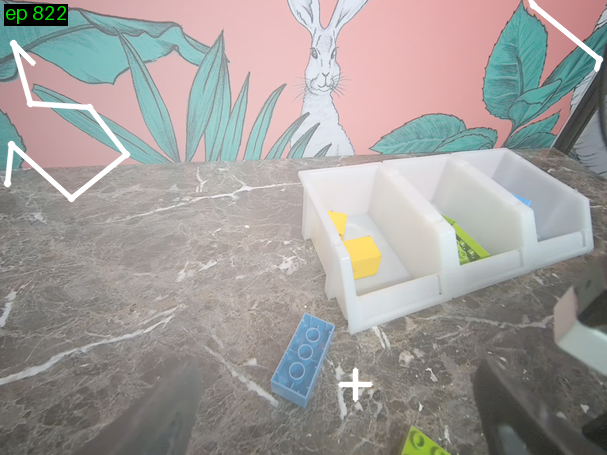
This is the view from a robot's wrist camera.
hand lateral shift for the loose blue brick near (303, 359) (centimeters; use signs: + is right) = -2
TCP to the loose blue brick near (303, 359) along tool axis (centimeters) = 10
